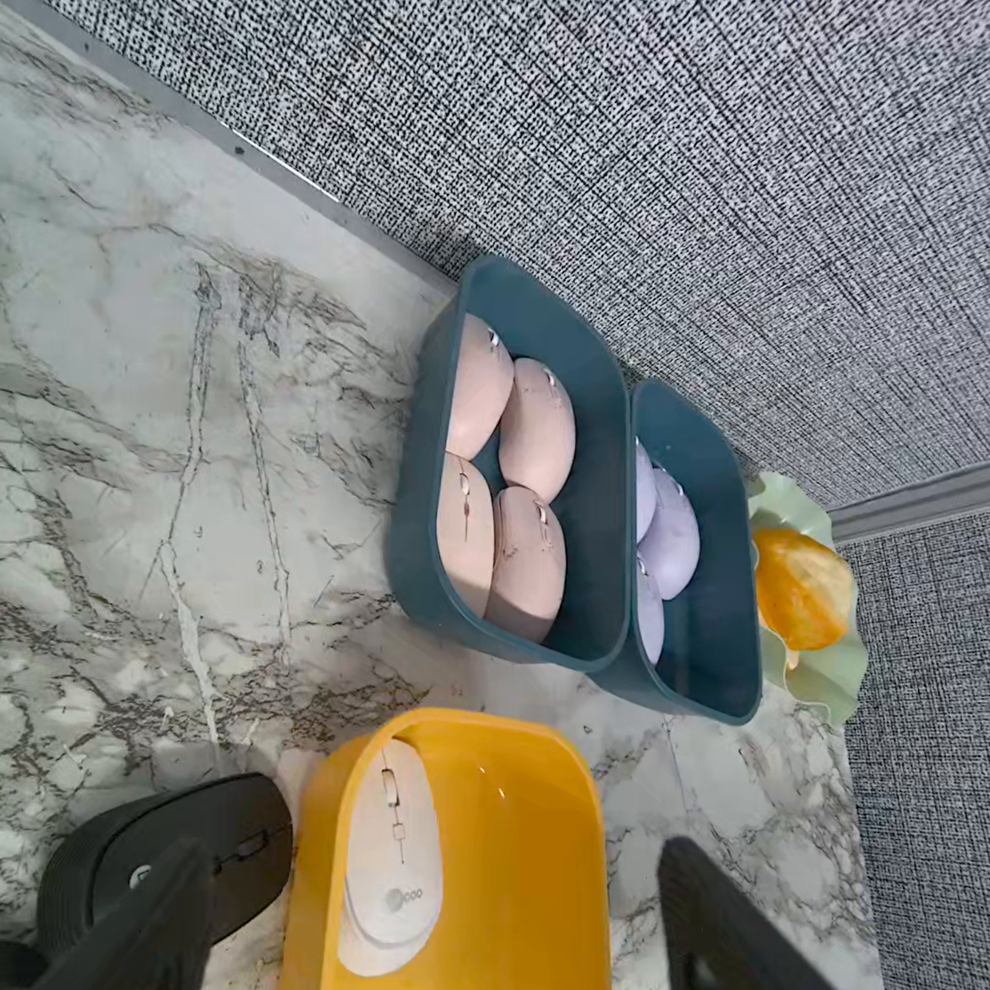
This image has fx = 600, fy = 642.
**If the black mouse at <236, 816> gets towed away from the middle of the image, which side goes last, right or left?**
right

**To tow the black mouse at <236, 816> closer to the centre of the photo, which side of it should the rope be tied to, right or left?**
right

